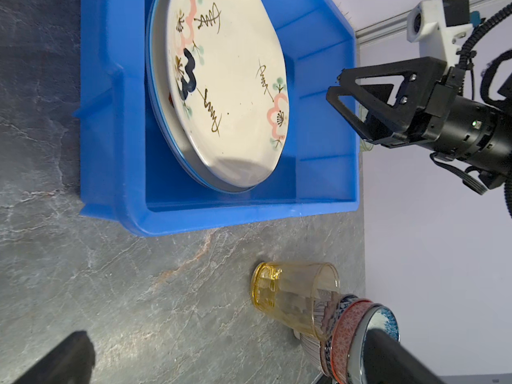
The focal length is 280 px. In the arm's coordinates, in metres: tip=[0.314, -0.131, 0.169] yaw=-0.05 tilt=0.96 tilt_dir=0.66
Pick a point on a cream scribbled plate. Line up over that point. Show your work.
Cream scribbled plate: pixel (224, 55)
Where the gripper would land: (56, 282)
Error right in the image ≈ 0.132 m
Error up in the image ≈ 0.199 m
Image right, in the arm's axes = (cos(yaw), sin(yaw)) = (cos(-0.05), sin(-0.05)) = (0.999, -0.050)
Image up, in the arm's axes = (-sin(yaw), cos(yaw)) = (0.050, 0.999)
Move = error right × image right + error up × image up = 0.132 × (0.999, -0.050) + 0.199 × (0.050, 0.999) = (0.142, 0.192) m
Target = tip + move = (0.314, -0.131) + (0.142, 0.192) = (0.456, 0.061) m
Length of the move = √(0.142² + 0.192²) = 0.239 m
Lined up to begin with (within 0.02 m)? 0.239 ≥ 0.02, so no
